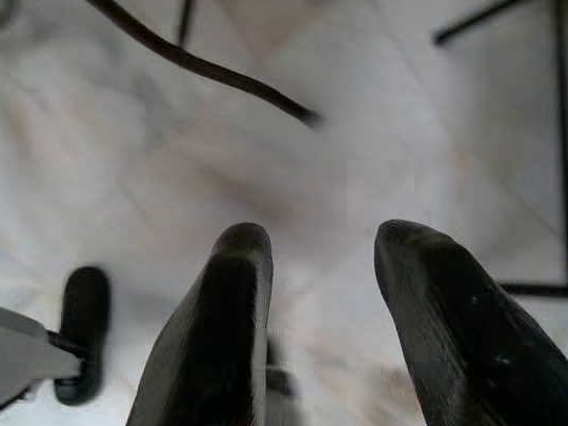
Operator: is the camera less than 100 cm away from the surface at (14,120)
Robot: yes
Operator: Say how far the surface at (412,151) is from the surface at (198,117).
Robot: 35.7 cm
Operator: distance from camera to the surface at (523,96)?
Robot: 80.3 cm
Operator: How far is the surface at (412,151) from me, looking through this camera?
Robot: 70.0 cm
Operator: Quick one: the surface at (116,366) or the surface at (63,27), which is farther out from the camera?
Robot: the surface at (63,27)
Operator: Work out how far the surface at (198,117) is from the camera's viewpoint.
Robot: 68.9 cm
